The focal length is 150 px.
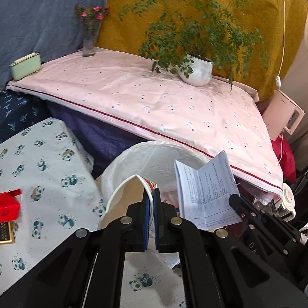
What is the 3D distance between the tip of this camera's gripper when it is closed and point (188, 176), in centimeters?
10.3

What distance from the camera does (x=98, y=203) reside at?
237 mm

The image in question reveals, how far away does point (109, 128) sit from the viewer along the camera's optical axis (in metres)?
0.589

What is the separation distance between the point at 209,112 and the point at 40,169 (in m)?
0.520

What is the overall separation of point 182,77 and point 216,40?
24.9 cm

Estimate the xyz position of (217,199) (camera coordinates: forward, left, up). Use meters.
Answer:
(0.190, -0.091, -0.066)

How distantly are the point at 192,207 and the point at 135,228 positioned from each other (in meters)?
0.132

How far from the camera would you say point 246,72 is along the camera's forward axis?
39.9cm

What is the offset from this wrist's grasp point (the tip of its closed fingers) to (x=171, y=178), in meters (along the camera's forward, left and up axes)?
(0.296, -0.054, -0.038)

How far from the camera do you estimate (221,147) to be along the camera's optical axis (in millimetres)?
342

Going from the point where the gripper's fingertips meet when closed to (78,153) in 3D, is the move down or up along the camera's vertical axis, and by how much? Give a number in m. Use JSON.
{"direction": "up", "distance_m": 0.037}

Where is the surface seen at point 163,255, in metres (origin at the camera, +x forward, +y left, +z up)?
(0.215, -0.018, -0.181)

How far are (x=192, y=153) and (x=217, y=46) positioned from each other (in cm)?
42.8

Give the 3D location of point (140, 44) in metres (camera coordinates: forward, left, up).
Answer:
(0.784, 0.089, 0.740)

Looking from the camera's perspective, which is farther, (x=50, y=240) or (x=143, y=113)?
(x=143, y=113)

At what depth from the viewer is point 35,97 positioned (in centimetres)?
50.2

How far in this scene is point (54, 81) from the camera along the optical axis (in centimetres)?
44.6

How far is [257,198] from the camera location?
361 mm

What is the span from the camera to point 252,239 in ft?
0.288

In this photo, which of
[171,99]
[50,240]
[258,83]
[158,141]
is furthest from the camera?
[258,83]

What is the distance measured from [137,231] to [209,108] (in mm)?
507

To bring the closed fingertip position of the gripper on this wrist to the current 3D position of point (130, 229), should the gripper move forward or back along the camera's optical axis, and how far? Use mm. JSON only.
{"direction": "back", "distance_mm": 55}

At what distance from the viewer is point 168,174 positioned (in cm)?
42.1

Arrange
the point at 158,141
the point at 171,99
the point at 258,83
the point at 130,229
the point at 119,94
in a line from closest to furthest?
1. the point at 130,229
2. the point at 158,141
3. the point at 119,94
4. the point at 171,99
5. the point at 258,83

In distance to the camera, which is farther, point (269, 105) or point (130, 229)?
point (269, 105)

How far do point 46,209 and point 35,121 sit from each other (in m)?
0.622

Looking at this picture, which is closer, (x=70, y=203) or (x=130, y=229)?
(x=130, y=229)
